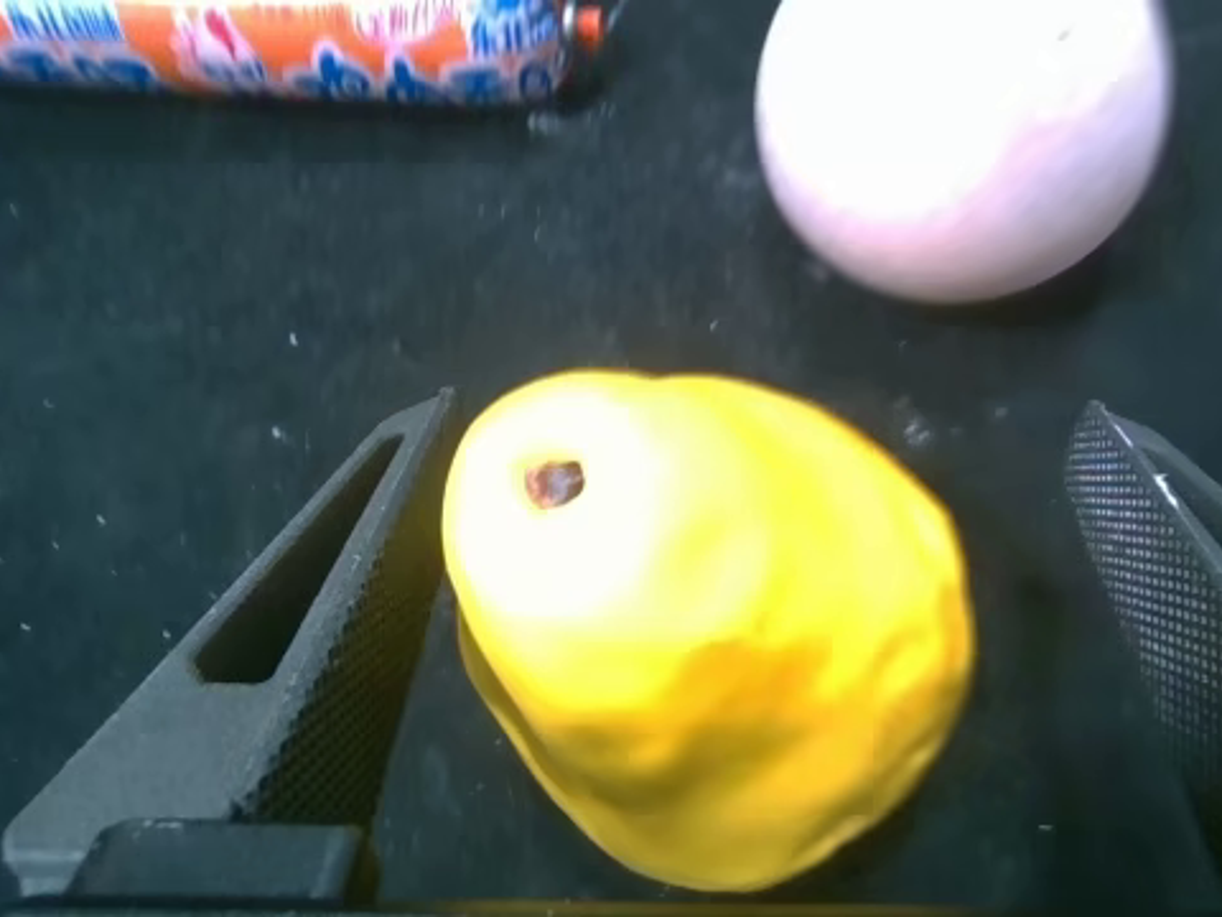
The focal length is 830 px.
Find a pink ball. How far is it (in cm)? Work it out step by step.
Pixel: (961, 115)
Edges: (762, 151), (1159, 151)
Size in the image = 1159 - 762 = 397 px
Physical size ~ 6.4 cm
Depth = focal length * physical size / size in the image = 830 * 6.4 / 397 = 13.4 cm
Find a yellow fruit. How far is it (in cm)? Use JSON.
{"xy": [701, 556], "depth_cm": 7.2}
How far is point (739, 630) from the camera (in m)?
0.075
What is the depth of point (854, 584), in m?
0.088
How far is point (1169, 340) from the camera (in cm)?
15.7
